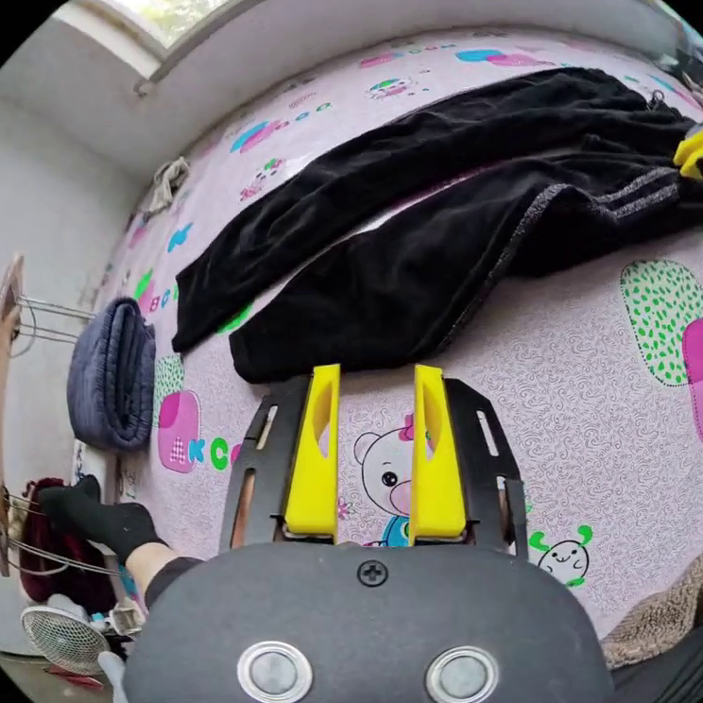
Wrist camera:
(1) Is the point at (162, 373) nearer the camera than the point at (389, 213), or is it the reverse?
Solution: the point at (389, 213)
(2) Now find how far the point at (515, 570) is from the point at (373, 358). Report lengths in metres. Roughly is fine.
Solution: approx. 0.18 m
(3) Please give distance of the point at (389, 213) from the point at (537, 324). Report lengths in metres. Roughly is fine.
Solution: approx. 0.19 m
